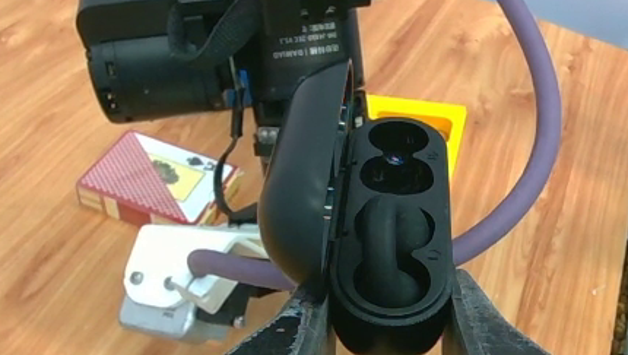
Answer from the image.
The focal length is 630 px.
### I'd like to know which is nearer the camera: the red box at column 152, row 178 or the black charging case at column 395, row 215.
the black charging case

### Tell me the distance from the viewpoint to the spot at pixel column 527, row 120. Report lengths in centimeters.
approx. 57.7cm

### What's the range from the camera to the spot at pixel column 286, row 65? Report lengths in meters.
approx. 0.276m

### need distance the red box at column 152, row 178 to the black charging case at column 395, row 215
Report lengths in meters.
approx. 0.357m

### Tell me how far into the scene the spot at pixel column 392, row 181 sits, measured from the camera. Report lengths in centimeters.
approx. 14.3cm

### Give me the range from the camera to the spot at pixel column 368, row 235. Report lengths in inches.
approx. 4.7in

